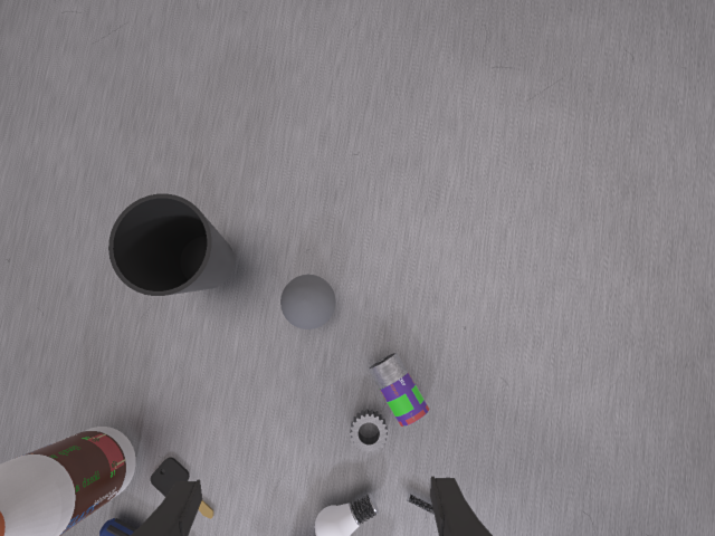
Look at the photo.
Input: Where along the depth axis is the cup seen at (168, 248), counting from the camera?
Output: 0.362m, roughly.
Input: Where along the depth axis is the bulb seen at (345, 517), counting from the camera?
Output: 0.340m, roughly.
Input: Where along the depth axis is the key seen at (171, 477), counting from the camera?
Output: 0.364m, roughly.
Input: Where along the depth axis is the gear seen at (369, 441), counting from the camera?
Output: 0.357m, roughly.
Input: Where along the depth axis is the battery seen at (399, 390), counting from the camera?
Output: 0.346m, roughly.
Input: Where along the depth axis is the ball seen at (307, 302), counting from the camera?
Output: 0.338m, roughly.
